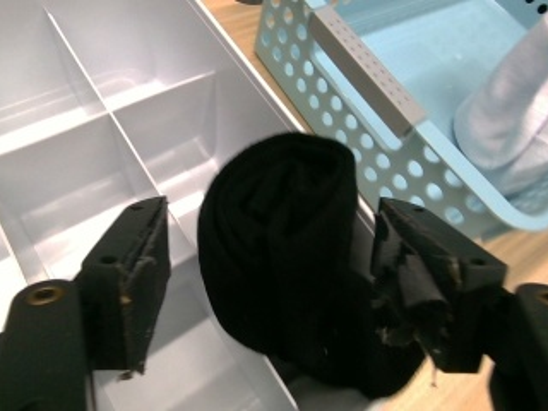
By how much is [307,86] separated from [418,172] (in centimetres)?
9.1

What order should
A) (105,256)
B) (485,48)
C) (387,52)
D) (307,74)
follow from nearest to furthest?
(105,256), (307,74), (387,52), (485,48)

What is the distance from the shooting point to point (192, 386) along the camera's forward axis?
176mm

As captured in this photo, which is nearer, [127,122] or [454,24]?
[127,122]

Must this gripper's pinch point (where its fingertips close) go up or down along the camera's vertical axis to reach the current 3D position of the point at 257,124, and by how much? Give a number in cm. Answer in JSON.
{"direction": "up", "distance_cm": 4.7}

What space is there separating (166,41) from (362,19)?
18.5cm

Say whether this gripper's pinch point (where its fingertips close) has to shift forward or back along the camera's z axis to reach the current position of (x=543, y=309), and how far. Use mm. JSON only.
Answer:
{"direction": "back", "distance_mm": 50}

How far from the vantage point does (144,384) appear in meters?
0.171

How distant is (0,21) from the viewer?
0.172m

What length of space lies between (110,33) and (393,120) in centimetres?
16.7

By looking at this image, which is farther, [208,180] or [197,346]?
[208,180]

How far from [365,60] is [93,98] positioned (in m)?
0.138

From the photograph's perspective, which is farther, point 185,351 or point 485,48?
point 485,48

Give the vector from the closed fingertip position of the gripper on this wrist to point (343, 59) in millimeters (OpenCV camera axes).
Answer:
(35, -80, 75)

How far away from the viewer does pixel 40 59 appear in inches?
7.81

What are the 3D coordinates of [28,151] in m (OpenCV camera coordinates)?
(-0.108, -0.024, 0.153)

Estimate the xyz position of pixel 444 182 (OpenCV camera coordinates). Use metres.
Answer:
(0.082, -0.011, 0.187)

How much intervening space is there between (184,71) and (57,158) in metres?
0.089

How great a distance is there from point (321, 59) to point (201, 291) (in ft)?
0.493

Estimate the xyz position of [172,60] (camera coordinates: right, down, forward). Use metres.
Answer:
(-0.061, -0.087, 0.218)

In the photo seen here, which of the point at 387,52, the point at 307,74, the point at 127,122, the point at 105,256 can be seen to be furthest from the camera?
the point at 387,52

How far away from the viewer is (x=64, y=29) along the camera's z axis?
0.195 meters

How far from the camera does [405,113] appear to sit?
174 mm

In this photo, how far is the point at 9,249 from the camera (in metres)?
0.130

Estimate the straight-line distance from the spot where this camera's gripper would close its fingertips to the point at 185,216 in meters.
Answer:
0.110

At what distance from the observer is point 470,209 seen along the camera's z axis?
0.596 ft

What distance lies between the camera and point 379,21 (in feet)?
1.070
